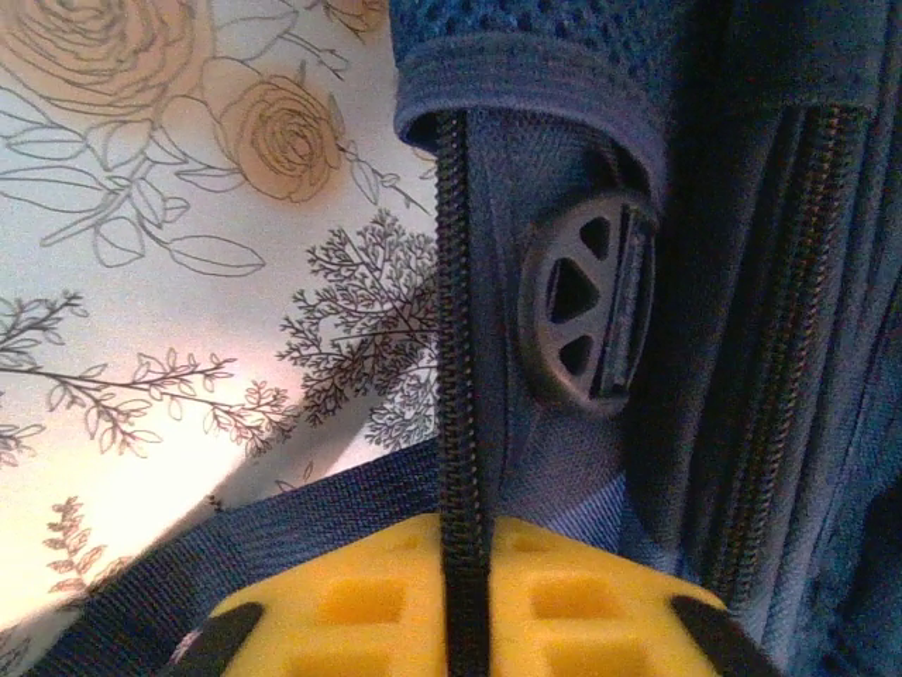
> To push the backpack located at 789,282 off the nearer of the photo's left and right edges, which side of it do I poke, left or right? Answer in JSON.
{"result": "left"}
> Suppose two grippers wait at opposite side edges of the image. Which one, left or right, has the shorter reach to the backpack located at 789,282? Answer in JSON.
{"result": "right"}
